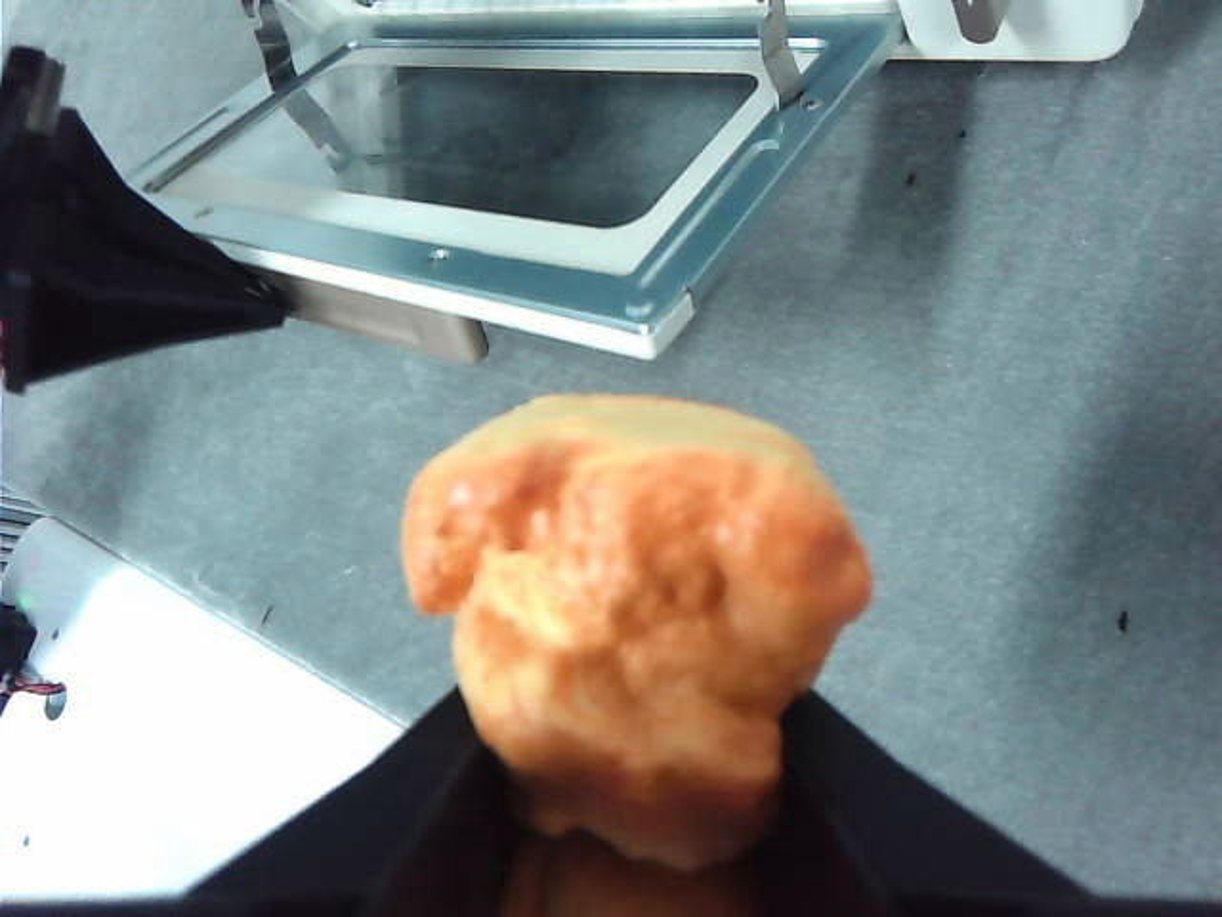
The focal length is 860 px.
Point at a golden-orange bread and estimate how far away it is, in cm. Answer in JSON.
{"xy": [640, 595], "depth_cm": 8.0}
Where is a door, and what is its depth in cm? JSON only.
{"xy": [650, 287], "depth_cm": 21.3}
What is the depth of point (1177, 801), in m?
0.228
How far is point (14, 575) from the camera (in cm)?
51.7
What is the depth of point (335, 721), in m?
0.373
